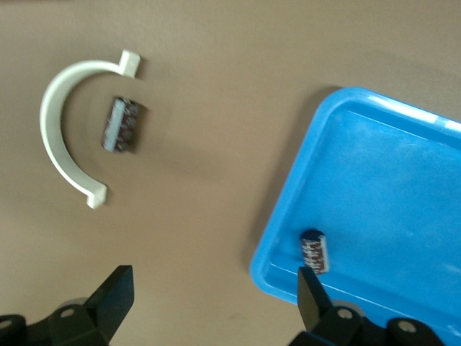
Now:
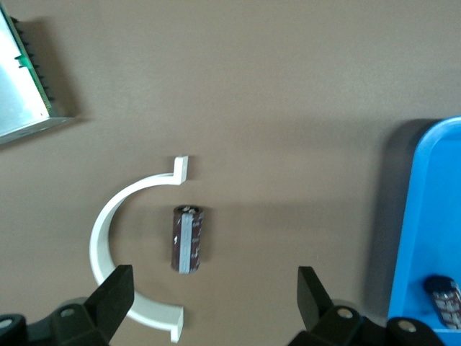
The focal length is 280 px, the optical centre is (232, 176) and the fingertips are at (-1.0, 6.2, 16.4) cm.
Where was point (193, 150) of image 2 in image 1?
[146, 52]
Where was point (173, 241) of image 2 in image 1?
[107, 121]
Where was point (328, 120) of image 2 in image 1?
[263, 64]
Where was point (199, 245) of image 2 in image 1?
[129, 133]
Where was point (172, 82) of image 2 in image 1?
out of view
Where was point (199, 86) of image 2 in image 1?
out of view
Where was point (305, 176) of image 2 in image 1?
[232, 108]
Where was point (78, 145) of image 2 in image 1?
[55, 18]
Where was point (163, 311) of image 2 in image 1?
[90, 182]
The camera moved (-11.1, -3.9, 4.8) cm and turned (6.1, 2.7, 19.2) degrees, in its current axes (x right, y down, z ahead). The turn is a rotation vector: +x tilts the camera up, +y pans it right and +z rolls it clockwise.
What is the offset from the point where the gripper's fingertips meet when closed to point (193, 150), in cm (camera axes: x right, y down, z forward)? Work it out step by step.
In image 1: (146, 52)
Lens distortion: small
Without the rotation = (146, 52) rotated by (-6.1, -2.7, -19.2) degrees = (104, 120)
Parallax in x = 104 - 193 = -89 px
Pixels from centre = 104 - 232 = -128 px
Depth = (focal length * move right - pixels from centre * move ahead) / parallax = (280 * (-11.1) - (-128) * 4.8) / (-89) = (-3108 - (-614.4)) / (-89) = -2493.6 / (-89) = 28.0 cm
Right of the camera = (x - centre x) * depth / focal length = (193 - 232) * 28.0 / 280 = -3.9 cm
Down from the camera = (y - centre y) * depth / focal length = (150 - 176) * 28.0 / 280 = -2.6 cm
Offset = (right, down, depth) - fingertips = (-3.9, -2.6, 28.0) - (-1.0, 6.2, 16.4) = (-2.9, -8.8, 11.6) cm
Is that point where the fingertips would close? no
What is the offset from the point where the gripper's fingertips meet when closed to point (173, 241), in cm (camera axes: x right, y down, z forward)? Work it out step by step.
In image 1: (107, 121)
Lens distortion: small
Without the rotation = (107, 121) rotated by (-6.1, -2.7, -19.2) degrees = (86, 197)
Parallax in x = 86 - 173 = -87 px
Pixels from centre = 86 - 232 = -146 px
Depth = (focal length * move right - pixels from centre * move ahead) / parallax = (280 * (-11.1) - (-146) * 4.8) / (-87) = (-3108 - (-700.8)) / (-87) = -2407.2 / (-87) = 27.7 cm
Right of the camera = (x - centre x) * depth / focal length = (173 - 232) * 27.7 / 280 = -5.8 cm
Down from the camera = (y - centre y) * depth / focal length = (241 - 176) * 27.7 / 280 = 6.4 cm
Offset = (right, down, depth) - fingertips = (-5.8, 6.4, 27.7) - (-1.0, 6.2, 16.4) = (-4.8, 0.2, 11.3) cm
Is that point where the fingertips would close? no
